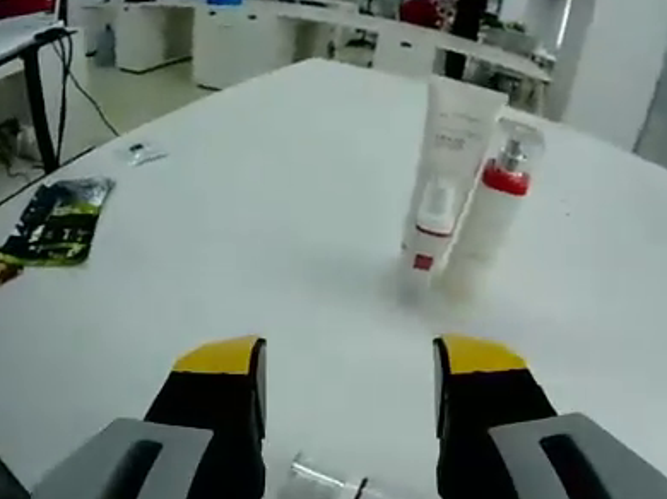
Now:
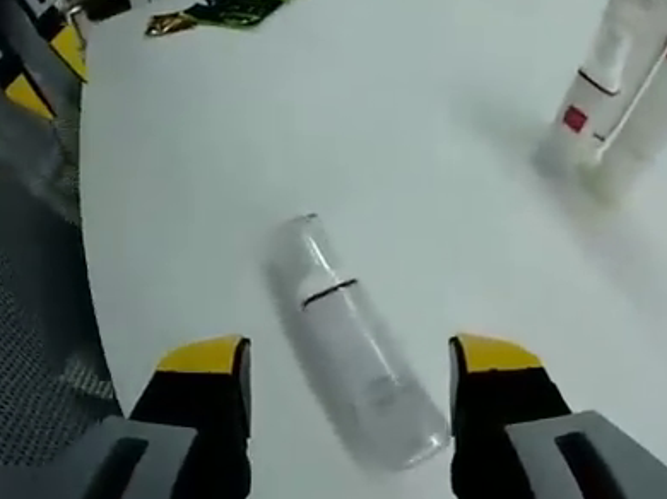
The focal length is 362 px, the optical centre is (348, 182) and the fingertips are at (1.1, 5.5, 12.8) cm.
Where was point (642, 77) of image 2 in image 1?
[463, 203]
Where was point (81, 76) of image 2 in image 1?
out of view
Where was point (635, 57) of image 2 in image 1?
[459, 196]
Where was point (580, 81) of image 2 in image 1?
[418, 234]
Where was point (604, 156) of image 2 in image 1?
[448, 264]
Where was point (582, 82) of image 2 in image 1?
[420, 235]
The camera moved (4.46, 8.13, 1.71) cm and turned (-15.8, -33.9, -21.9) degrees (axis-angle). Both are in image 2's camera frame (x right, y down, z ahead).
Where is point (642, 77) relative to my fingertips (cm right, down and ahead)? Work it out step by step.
Match in image 1: (463, 203)
Lens distortion: too large to triangulate
Depth ≈ 16.8 cm
Right of the camera ≈ 18.8 cm
Down from the camera ≈ -6.8 cm
From the fingertips = (right, down, depth) − fingertips = (18.8, -6.8, 16.8) − (1.1, 5.5, 12.8) = (17.7, -12.3, 4.0) cm
Between the fingers? no
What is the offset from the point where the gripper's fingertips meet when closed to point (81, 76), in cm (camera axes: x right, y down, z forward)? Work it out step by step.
Match in image 1: out of view, so can't triangulate
Depth ≈ 20.5 cm
Right of the camera ≈ -19.8 cm
Down from the camera ≈ -7.9 cm
From the fingertips = (right, down, depth) − fingertips = (-19.8, -7.9, 20.5) − (1.1, 5.5, 12.8) = (-20.9, -13.4, 7.7) cm
Between the fingers? no
